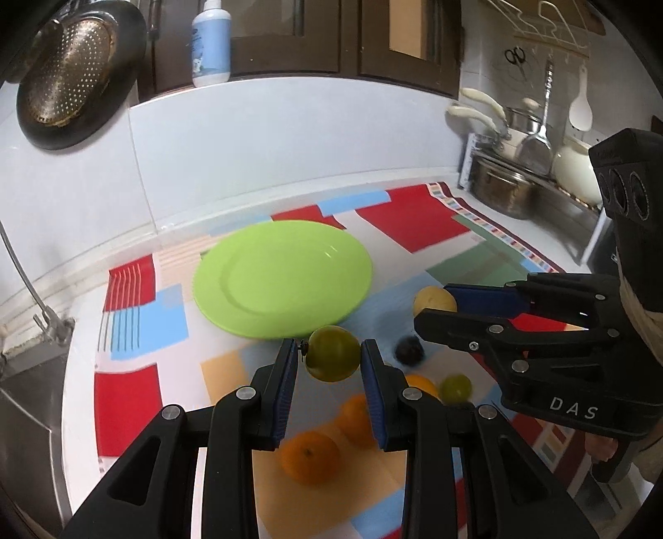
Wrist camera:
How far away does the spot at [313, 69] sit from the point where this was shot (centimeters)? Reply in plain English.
34.3 centimetres.
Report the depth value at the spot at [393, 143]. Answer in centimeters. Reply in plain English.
45.5 centimetres.
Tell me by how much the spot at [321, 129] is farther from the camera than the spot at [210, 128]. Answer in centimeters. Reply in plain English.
The spot at [321, 129] is 8.4 centimetres farther back.
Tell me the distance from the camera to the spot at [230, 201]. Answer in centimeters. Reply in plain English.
37.1 centimetres from the camera.
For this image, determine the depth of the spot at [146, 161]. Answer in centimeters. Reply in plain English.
I'd estimate 26.2 centimetres.
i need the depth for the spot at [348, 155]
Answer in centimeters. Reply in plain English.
Depth: 42.7 centimetres.
